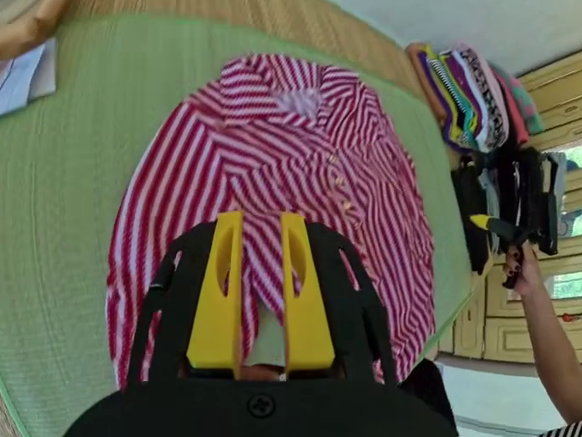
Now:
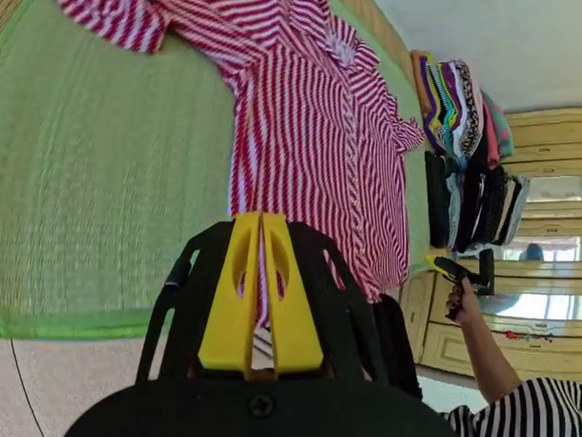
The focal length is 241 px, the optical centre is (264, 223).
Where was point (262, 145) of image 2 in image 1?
hidden
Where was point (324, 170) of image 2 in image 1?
hidden
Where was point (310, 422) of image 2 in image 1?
on the gripper
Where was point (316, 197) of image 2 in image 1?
hidden
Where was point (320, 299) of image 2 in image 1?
on the gripper
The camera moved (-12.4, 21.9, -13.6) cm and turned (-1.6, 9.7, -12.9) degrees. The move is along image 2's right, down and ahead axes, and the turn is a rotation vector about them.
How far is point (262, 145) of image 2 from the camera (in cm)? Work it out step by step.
Same point in image 1: hidden, so can't triangulate
Depth by eye ~ 28.8 cm
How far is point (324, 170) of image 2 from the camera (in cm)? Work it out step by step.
Same point in image 1: hidden, so can't triangulate
Depth by eye ~ 36.8 cm
